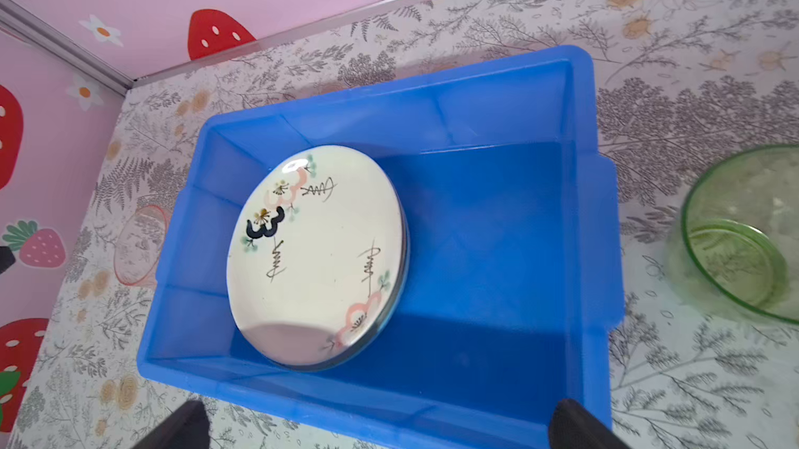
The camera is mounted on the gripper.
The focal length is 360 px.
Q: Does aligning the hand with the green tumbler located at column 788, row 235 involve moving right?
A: Yes.
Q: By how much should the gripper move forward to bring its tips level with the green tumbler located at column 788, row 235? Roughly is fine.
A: ~5 inches.
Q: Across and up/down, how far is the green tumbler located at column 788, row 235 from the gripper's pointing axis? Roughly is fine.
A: 10 inches to the right; 1 inch down.
